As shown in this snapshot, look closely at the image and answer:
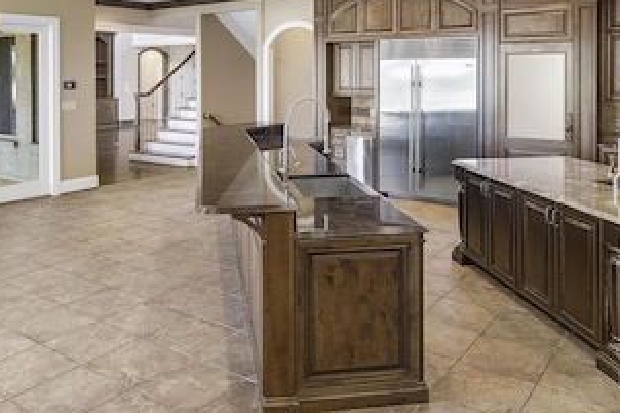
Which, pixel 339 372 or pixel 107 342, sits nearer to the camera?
pixel 339 372

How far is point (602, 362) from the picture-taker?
132 inches

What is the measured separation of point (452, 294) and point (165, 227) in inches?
125

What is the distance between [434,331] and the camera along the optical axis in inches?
152

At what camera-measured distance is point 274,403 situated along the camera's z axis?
2887 millimetres

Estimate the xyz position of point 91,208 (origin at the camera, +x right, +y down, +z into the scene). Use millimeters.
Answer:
(-2519, 13, 7393)

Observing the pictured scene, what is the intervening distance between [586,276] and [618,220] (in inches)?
19.6

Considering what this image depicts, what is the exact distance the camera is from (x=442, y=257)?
538 centimetres

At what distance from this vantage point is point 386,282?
2.93 meters

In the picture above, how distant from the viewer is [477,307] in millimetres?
4271

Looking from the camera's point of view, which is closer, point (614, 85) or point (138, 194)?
point (614, 85)

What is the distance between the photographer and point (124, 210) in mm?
7305

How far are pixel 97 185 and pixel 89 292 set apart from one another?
450cm

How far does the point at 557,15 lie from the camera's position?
6325mm

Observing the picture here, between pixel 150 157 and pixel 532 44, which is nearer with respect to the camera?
pixel 532 44

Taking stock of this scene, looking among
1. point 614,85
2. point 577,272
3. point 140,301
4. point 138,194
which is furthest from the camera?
point 138,194

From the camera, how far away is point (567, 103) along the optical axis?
6.42 metres

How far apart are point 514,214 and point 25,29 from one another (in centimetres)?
602

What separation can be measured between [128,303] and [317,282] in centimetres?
195

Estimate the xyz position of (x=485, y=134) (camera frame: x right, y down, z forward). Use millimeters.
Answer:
(1843, -772, 6884)

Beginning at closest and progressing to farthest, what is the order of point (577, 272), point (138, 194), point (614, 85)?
point (577, 272) < point (614, 85) < point (138, 194)

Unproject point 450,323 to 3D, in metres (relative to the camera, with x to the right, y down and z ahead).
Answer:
(0.84, 0.69, 4.00)

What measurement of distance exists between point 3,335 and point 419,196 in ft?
16.2
